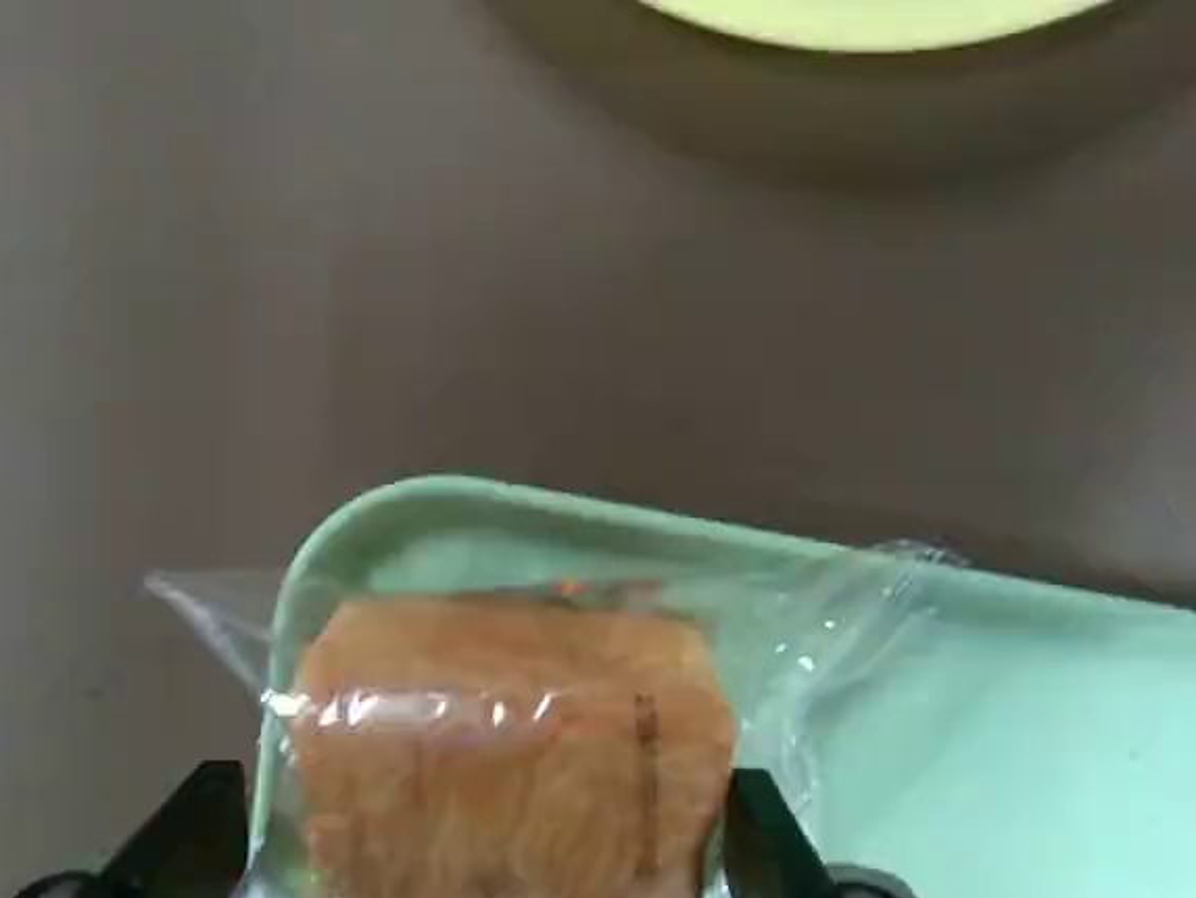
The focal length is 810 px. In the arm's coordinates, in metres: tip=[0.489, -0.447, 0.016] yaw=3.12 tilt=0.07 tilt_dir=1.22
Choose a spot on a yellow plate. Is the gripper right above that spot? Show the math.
Yellow plate: pixel (877, 36)
Going straight down, the gripper lands at: (488, 775)
Error right in the picture ≈ 0.064 m
Error up in the picture ≈ 0.129 m
Picture right, in the arm's axes = (cos(yaw), sin(yaw)) = (cos(3.12), sin(3.12)) = (-1.000, 0.022)
Picture up, in the arm's axes = (-sin(yaw), cos(yaw)) = (-0.022, -1.000)
Move = error right × picture right + error up × picture up = 0.064 × (-1.000, 0.022) + 0.129 × (-0.022, -1.000) = (-0.067, -0.128) m
New position = tip + move = (0.489, -0.447) + (-0.067, -0.128) = (0.422, -0.575) m
Length of the move = √((-0.067)² + (-0.128)²) = 0.144 m
Lined up (within 0.02 m)? 0.144 ≥ 0.02, so no
